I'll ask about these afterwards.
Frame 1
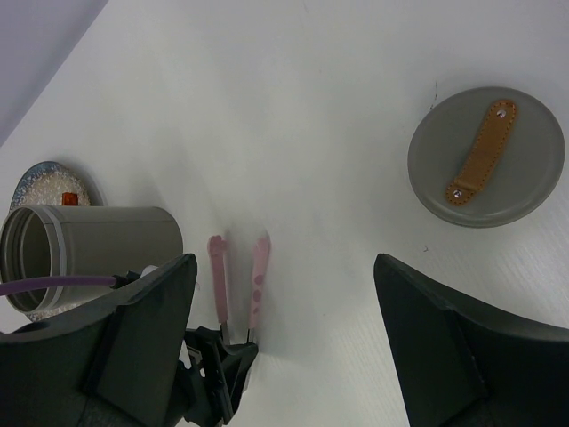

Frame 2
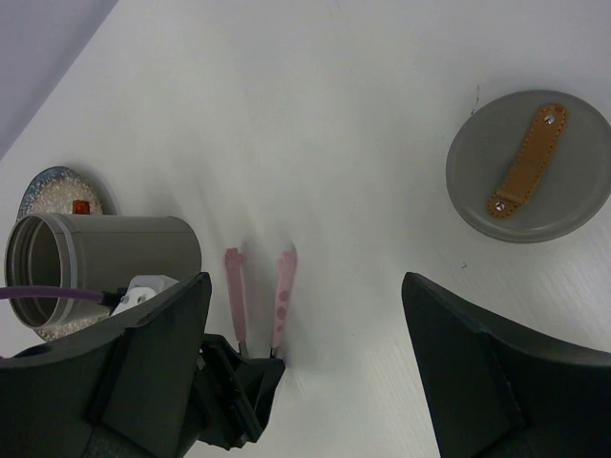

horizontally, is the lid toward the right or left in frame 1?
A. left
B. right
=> B. right
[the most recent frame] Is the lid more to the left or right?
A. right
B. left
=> A. right
